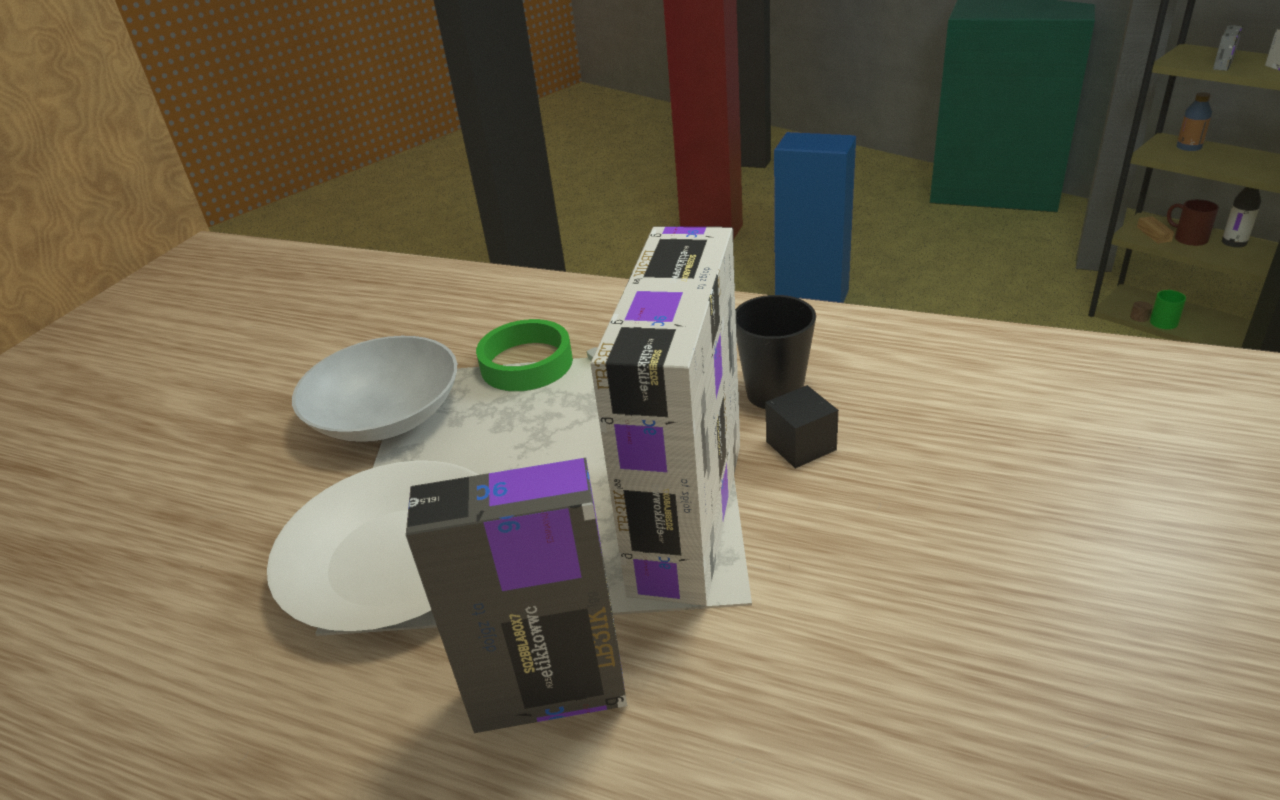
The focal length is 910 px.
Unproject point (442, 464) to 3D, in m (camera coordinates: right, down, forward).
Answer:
(-0.161, 0.053, 0.742)

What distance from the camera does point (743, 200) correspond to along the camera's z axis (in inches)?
128.33

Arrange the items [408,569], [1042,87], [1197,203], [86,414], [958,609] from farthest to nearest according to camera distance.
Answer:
1. [1042,87]
2. [1197,203]
3. [86,414]
4. [408,569]
5. [958,609]

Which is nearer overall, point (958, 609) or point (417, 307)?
point (958, 609)

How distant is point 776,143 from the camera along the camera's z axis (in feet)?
12.016

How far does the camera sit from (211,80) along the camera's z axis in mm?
3331

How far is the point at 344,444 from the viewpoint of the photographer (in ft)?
2.688

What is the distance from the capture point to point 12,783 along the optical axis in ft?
1.865

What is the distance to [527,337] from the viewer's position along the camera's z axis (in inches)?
36.18

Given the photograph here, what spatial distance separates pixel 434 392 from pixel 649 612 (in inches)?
13.24

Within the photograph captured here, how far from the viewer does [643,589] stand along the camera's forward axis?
2.069ft

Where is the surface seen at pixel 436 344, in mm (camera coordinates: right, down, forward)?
(-194, -53, 865)

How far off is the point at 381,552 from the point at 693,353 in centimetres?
32.1

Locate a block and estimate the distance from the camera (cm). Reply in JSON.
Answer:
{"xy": [801, 426], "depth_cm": 71.3}

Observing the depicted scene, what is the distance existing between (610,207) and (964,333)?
2567 mm

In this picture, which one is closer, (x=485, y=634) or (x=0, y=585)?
(x=485, y=634)

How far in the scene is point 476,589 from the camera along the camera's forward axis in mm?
492

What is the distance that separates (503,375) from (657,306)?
31.8 centimetres
